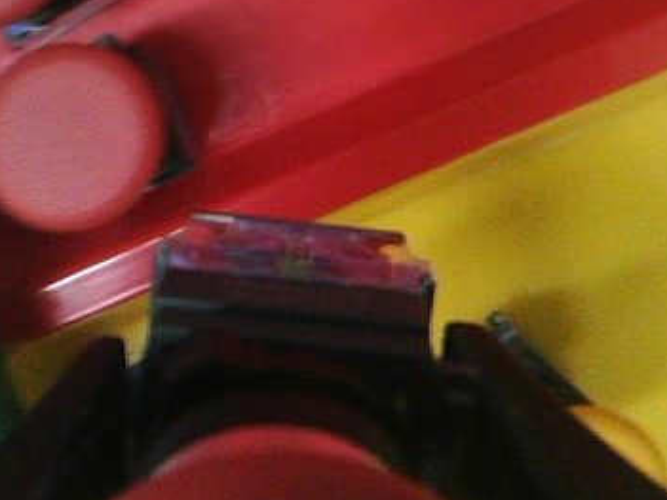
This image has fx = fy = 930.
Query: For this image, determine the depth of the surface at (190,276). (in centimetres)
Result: 10.4
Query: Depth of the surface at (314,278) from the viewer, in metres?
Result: 0.105
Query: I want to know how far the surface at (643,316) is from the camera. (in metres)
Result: 0.281
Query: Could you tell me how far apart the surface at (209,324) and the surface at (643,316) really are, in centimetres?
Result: 20.5
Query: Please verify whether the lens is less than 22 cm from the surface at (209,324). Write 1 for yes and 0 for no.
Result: 1
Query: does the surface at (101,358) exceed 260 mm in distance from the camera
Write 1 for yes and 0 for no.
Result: 0
